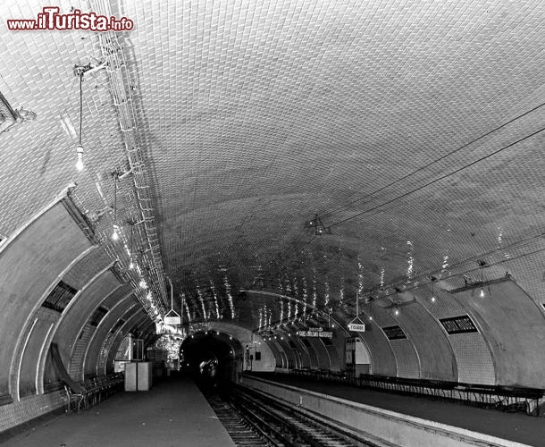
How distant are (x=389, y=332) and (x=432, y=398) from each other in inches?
304

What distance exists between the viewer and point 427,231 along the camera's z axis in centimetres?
1995

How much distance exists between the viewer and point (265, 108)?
1189cm

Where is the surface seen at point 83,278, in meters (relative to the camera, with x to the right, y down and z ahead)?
(-4.95, 1.44, 18.94)

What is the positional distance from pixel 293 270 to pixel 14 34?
23.9m

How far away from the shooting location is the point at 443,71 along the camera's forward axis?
1081 cm

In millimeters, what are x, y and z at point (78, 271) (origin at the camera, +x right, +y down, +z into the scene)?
(-4773, 1174, 17750)

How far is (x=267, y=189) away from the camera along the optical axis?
1750 cm

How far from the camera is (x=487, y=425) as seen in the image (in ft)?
53.0

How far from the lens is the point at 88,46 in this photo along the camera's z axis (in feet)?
27.3

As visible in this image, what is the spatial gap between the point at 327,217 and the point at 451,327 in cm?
887

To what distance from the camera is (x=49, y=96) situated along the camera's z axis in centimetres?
896

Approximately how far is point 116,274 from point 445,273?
1022 centimetres

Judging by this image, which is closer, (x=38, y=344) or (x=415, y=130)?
(x=415, y=130)

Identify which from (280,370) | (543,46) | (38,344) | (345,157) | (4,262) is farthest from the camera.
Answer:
(280,370)

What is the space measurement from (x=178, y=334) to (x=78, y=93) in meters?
49.1

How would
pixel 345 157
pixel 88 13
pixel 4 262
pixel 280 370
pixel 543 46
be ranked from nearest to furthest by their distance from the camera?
1. pixel 88 13
2. pixel 543 46
3. pixel 4 262
4. pixel 345 157
5. pixel 280 370

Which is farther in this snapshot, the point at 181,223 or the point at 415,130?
the point at 181,223

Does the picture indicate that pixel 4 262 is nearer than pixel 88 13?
No

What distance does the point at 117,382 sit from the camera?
35.7m

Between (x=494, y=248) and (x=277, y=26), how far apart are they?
12082mm

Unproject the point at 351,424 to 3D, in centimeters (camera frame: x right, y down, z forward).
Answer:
(260, 660, 2378)

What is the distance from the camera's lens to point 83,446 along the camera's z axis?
47.0ft
